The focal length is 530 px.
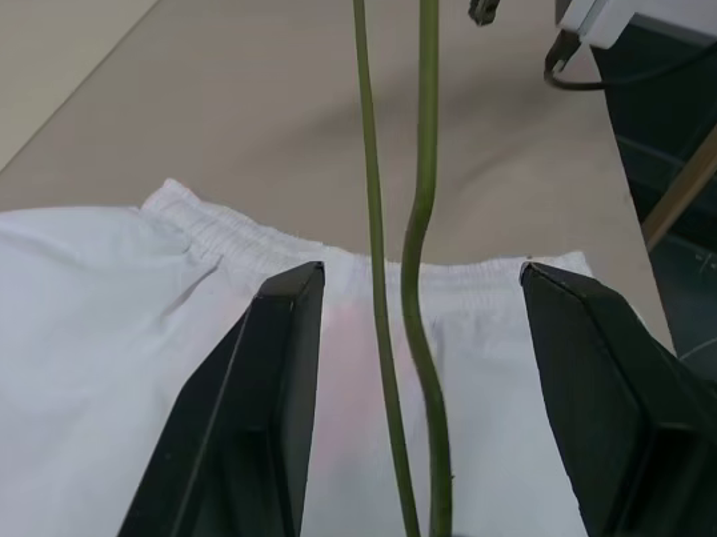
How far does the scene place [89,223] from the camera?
29.9cm

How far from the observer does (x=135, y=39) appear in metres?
0.453

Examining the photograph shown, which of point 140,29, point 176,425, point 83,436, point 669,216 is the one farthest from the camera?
point 669,216

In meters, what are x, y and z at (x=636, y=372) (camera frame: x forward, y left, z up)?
(0.065, -0.034, -0.013)

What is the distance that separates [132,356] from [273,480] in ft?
0.706

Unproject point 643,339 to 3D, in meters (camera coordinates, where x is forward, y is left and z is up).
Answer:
(0.070, -0.038, -0.009)

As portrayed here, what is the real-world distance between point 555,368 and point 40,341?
25.3 cm

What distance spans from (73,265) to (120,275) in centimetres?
2.5

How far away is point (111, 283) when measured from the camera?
28.0 centimetres

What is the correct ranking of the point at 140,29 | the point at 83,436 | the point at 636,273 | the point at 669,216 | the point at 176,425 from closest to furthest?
the point at 176,425 → the point at 83,436 → the point at 636,273 → the point at 140,29 → the point at 669,216

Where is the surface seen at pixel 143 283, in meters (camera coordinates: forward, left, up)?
(0.282, 0.113, -0.007)

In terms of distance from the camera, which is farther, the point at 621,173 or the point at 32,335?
the point at 621,173

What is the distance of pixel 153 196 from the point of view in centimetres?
32.2

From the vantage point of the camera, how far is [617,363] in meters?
0.067

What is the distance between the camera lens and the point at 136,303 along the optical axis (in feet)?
0.902

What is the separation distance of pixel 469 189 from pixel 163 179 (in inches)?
7.98

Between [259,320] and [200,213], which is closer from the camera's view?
[259,320]

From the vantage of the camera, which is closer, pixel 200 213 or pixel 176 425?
pixel 176 425

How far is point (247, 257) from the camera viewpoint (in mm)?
297

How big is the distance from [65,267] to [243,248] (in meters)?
0.092

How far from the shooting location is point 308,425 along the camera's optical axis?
82 mm

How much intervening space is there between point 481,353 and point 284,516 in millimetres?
209

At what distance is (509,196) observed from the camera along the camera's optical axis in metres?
0.361
